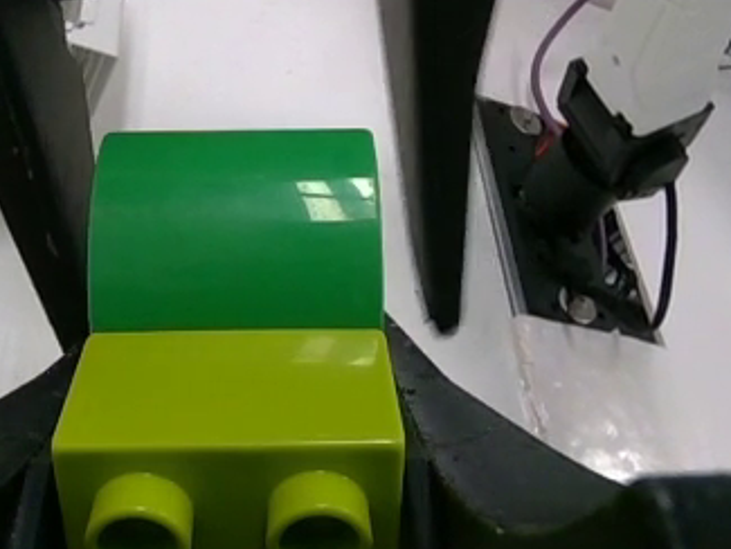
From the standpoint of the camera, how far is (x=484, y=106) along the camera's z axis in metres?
0.697

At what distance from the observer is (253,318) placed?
91 mm

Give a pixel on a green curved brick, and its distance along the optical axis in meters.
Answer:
[235,230], 0.092 meters

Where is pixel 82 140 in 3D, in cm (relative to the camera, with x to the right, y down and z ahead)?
(-5.1, -2.4, 15.2)

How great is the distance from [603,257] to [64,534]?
606 millimetres

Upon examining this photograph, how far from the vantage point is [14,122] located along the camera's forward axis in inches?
4.62

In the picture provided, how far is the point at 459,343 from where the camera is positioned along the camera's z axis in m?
0.555

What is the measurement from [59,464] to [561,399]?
0.509 meters

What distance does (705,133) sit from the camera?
2.825 feet

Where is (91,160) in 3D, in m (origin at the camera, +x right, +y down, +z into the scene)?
(-0.050, -0.021, 0.156)

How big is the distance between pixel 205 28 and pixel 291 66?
6.6 cm

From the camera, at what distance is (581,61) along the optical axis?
55.1 centimetres

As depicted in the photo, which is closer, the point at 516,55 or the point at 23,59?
the point at 23,59

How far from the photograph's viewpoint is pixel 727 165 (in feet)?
2.774

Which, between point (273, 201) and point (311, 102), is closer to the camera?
point (273, 201)

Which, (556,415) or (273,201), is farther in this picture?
(556,415)

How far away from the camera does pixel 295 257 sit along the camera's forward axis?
0.092 metres

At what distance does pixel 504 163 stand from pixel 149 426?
0.608 metres
